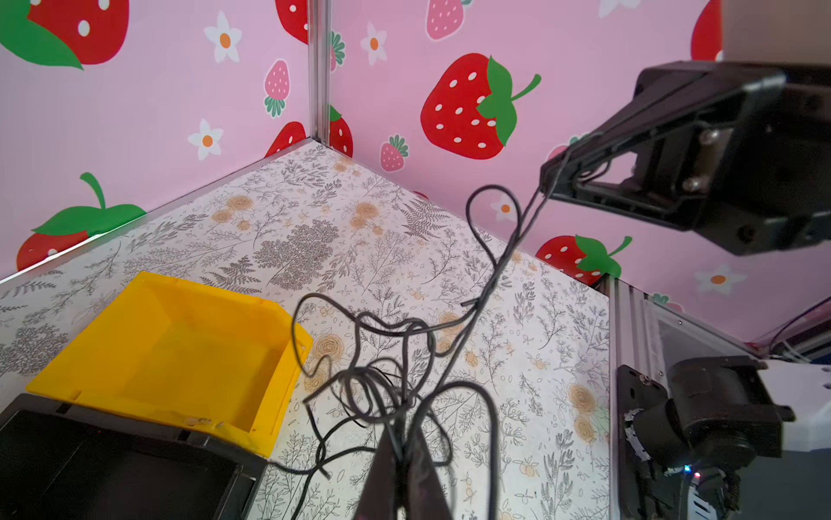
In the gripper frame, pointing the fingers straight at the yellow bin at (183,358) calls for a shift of 0.246 meters left and 0.140 meters down.
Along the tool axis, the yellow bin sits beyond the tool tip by 0.195 meters.
